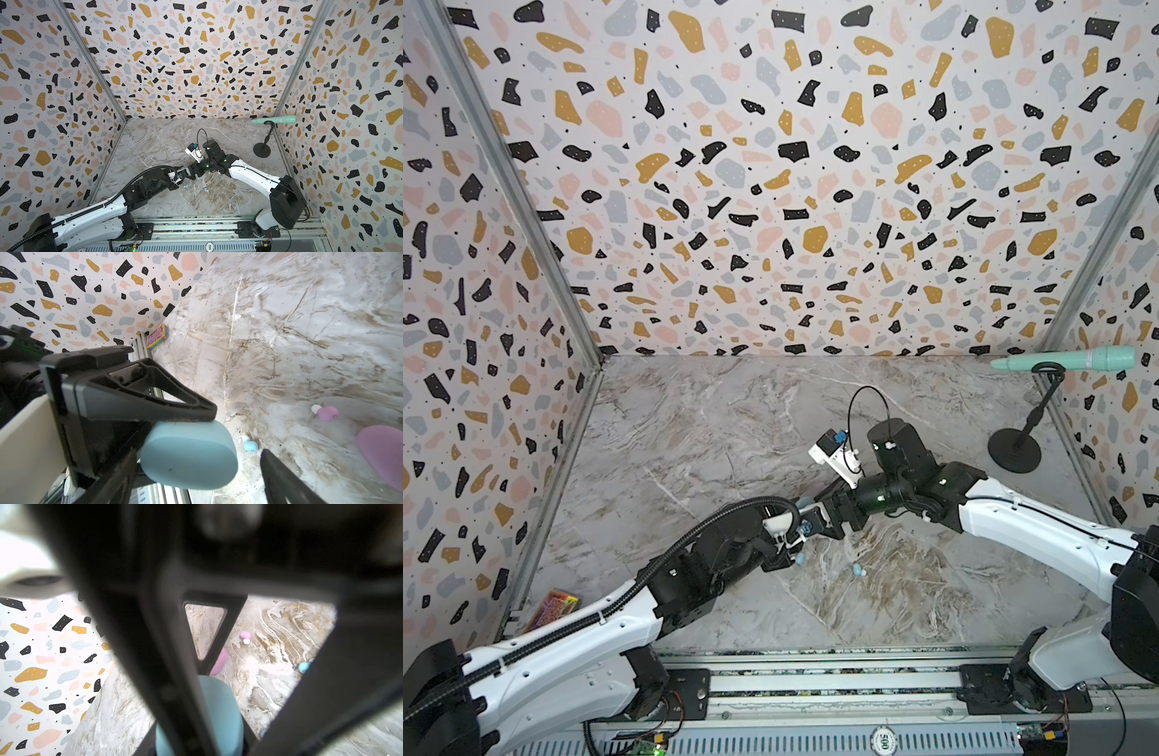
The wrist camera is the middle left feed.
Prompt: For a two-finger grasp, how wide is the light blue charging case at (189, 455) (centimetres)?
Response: 3.9 cm

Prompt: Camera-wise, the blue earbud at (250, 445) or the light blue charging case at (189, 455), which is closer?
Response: the light blue charging case

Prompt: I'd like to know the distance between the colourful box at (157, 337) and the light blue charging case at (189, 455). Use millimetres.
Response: 468 mm

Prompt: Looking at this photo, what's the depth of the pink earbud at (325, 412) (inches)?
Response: 7.4 in

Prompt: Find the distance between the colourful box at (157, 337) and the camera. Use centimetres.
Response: 49.5 cm

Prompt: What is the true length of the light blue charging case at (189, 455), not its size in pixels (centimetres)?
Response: 5.7 cm

